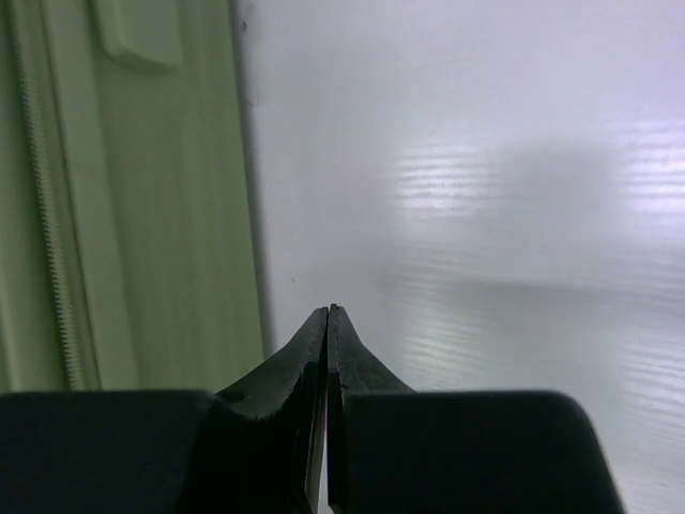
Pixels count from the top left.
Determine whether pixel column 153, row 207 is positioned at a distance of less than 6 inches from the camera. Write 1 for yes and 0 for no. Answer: 0
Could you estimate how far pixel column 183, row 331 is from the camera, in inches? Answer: Approx. 8.5 inches.
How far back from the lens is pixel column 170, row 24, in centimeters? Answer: Approx. 20.6 centimeters.
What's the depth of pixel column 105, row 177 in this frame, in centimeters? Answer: Approx. 18.3 centimeters.
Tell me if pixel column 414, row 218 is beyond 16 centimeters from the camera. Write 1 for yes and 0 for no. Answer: 1
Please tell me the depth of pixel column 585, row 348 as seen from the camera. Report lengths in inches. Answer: Approx. 7.2 inches.
